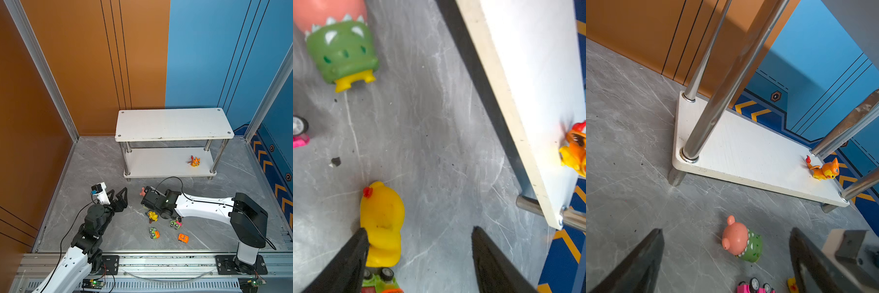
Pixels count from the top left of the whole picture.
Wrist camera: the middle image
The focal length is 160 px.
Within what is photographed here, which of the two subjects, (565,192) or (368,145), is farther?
(565,192)

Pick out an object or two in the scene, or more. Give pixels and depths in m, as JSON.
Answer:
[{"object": "yellow figurine", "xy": [382, 220], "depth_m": 0.120}]

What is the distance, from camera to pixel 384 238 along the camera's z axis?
0.121 metres

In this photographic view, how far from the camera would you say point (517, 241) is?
1.171 ft

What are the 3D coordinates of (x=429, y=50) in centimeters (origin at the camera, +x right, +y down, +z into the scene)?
(-1.2, -9.4, 16.9)

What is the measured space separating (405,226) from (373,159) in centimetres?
7.8

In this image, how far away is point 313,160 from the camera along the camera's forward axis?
11.1cm

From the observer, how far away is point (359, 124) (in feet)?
0.427

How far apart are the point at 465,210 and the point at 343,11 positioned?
234 mm

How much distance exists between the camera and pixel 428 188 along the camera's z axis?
18.8cm

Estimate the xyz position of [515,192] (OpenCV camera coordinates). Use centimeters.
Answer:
(14.0, 7.9, 33.1)

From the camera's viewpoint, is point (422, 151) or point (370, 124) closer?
point (370, 124)

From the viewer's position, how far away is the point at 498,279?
0.228 feet

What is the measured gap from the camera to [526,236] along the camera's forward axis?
0.388 metres

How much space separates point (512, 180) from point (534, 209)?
0.188ft

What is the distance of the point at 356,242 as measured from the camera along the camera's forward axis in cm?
7.7

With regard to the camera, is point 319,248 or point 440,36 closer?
point 319,248

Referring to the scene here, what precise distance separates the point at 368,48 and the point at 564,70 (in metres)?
0.260
